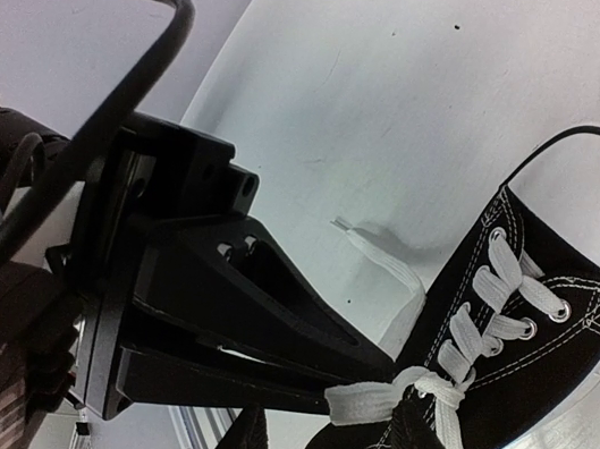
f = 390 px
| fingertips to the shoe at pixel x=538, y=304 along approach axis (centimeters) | 4 |
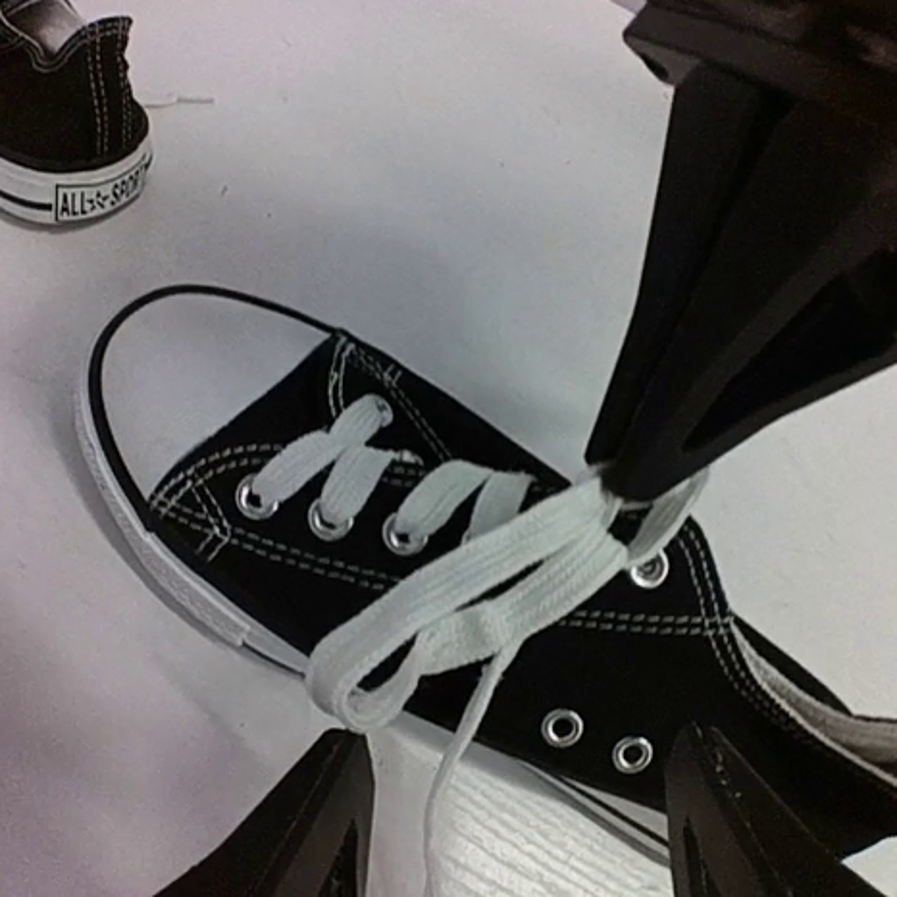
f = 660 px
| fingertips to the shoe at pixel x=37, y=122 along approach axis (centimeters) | 13 |
